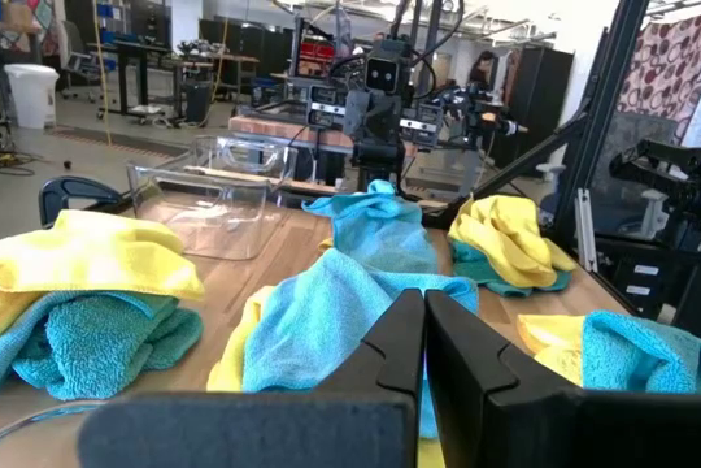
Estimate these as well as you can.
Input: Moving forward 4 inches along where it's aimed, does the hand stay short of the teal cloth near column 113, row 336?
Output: yes
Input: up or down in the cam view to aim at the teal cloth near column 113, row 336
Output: down
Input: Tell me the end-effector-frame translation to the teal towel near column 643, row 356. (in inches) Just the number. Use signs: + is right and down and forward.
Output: (6.9, 5.1, 6.3)
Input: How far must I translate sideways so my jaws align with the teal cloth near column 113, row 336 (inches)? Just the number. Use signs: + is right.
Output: -8.1
